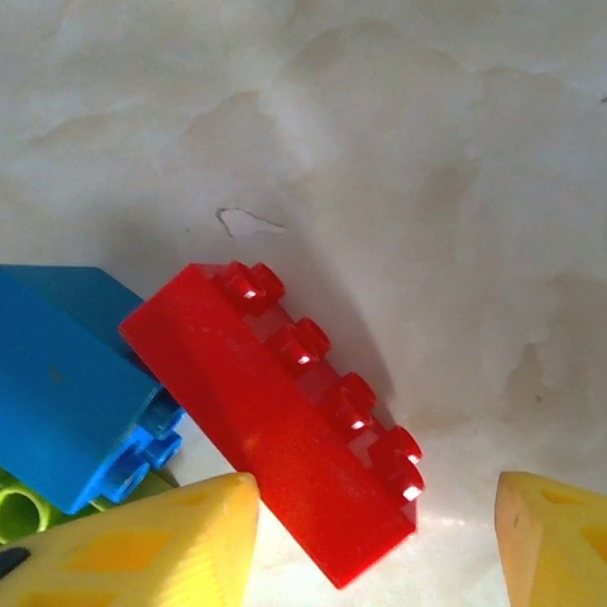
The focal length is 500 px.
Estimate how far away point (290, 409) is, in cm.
9.1
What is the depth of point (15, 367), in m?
0.092
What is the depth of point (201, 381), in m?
0.091
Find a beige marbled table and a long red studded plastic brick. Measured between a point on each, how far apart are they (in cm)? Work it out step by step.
Beige marbled table: at (538, 189), depth: about 11.4 cm
Long red studded plastic brick: at (285, 417), depth: about 9.2 cm
Difference in the image plane: about 7.2 cm
Depth difference = 11.4 - 9.2 = 2.2 cm
Distance = sqrt(difference in the image plane^2 + depth difference^2) = sqrt(7.2^2 + 2.2^2) = 7.5 cm
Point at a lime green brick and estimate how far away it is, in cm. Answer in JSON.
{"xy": [0, 505], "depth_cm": 10.7}
